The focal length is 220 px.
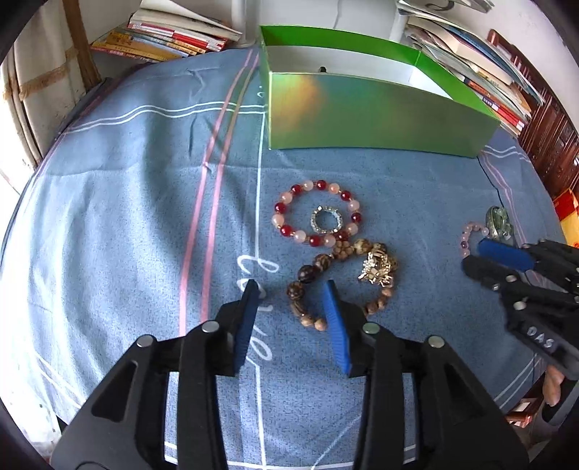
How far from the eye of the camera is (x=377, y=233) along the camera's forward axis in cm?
15.1

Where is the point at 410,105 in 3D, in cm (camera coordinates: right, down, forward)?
(10.0, -10.3, 14.3)

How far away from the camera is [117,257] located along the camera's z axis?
12.9cm

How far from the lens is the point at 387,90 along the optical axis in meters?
0.132

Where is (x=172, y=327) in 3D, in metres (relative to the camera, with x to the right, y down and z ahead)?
(-0.070, 0.059, 0.112)

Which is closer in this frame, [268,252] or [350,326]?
[350,326]

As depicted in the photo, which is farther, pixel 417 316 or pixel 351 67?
pixel 351 67

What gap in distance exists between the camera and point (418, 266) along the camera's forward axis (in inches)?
5.52

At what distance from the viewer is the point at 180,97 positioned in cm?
22.7

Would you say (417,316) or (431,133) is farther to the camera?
(431,133)

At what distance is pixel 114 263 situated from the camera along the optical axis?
127 mm

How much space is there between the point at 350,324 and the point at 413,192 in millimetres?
143

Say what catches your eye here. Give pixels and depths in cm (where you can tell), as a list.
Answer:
- blue striped cloth (127, 202): 15.0 cm
- wooden bead bracelet (340, 285)

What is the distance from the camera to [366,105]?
145 mm

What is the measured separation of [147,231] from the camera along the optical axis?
0.454 ft

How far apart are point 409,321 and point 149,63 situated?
571 mm

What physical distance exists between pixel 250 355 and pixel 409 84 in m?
0.447

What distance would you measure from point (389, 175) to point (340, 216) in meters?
0.069
